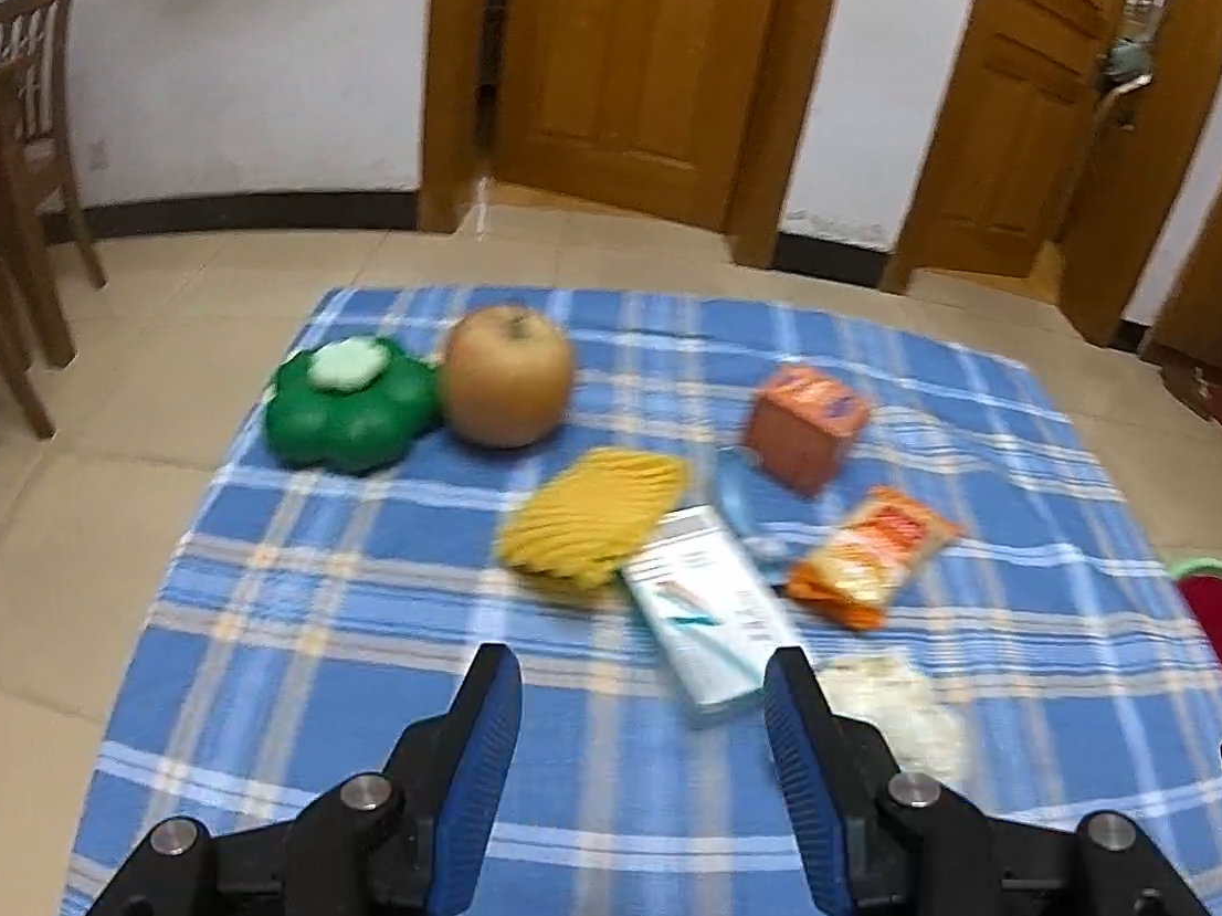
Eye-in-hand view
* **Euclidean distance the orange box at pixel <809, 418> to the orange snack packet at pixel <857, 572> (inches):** 3.1
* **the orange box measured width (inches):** 2.0
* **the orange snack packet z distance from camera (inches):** 10.9
